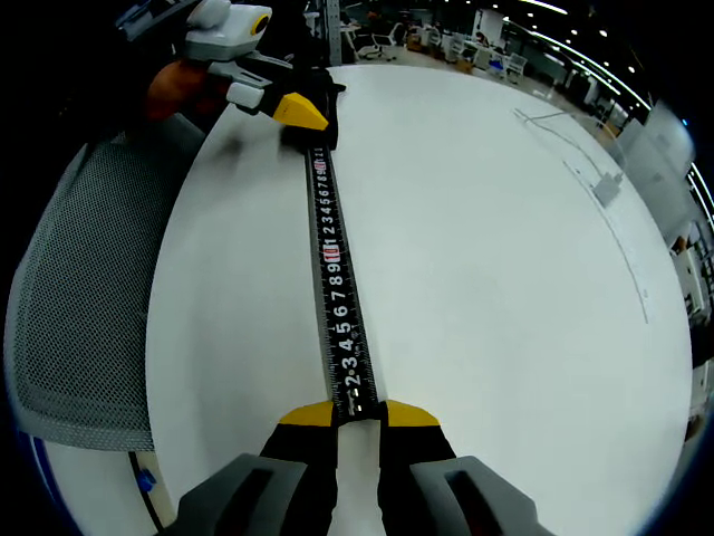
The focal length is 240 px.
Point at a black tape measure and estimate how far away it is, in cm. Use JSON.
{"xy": [343, 335], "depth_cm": 12.4}
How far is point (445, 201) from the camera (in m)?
0.177
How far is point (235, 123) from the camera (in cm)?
27.8
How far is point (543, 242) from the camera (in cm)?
16.3
